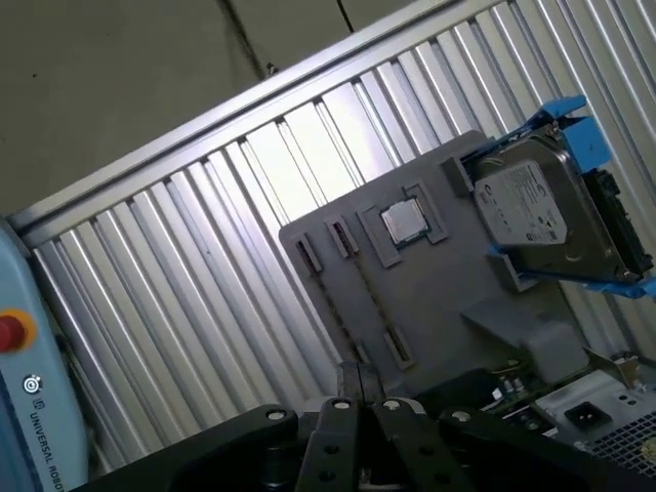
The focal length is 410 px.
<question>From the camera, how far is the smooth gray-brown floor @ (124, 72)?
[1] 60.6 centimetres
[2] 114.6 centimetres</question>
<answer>[2] 114.6 centimetres</answer>
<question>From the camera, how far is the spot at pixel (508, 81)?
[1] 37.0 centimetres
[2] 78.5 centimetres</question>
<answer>[1] 37.0 centimetres</answer>
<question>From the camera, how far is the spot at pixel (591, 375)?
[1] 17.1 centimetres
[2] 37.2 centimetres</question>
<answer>[2] 37.2 centimetres</answer>
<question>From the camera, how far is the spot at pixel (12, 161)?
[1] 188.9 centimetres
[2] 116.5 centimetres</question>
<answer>[2] 116.5 centimetres</answer>
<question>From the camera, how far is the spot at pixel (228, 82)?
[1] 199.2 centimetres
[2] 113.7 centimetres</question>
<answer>[2] 113.7 centimetres</answer>
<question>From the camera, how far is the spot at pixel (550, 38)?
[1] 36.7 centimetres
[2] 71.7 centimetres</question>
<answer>[1] 36.7 centimetres</answer>
